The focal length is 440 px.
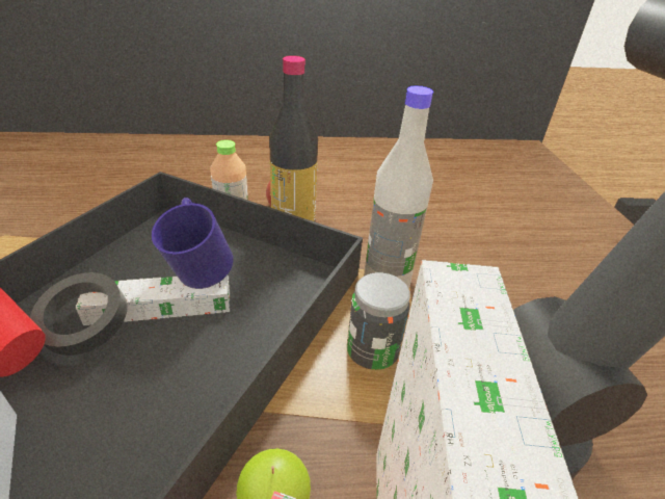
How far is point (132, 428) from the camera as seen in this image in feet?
1.568

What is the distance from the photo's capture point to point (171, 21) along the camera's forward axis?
37.32 inches

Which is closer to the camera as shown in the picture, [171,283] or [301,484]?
[301,484]

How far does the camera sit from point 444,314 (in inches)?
10.52

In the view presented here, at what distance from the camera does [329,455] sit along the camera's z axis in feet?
1.545

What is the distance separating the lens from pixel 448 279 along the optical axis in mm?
294

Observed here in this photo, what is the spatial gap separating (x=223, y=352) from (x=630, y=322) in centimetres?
44.4

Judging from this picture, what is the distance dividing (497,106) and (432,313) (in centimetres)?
102.8

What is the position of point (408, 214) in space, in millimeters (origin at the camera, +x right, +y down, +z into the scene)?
(102, -47, 583)

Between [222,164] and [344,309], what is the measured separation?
325 millimetres

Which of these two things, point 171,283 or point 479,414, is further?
point 171,283

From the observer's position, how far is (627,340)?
362mm

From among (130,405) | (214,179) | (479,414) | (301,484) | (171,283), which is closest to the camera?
(479,414)

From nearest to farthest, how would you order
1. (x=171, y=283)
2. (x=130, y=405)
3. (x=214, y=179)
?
1. (x=130, y=405)
2. (x=171, y=283)
3. (x=214, y=179)

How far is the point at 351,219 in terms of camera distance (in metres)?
0.839

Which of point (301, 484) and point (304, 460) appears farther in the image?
point (304, 460)

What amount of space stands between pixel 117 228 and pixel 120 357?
269 millimetres

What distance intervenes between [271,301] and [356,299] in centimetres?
17.7

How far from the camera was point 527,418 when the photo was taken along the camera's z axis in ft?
0.701

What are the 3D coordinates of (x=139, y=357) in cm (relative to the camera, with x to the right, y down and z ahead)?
(-24.5, 13.7, 55.4)

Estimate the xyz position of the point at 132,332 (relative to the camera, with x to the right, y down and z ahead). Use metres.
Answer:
(-0.268, 0.111, 0.585)

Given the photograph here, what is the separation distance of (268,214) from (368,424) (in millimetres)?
369

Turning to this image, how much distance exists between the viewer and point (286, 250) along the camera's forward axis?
0.745 m
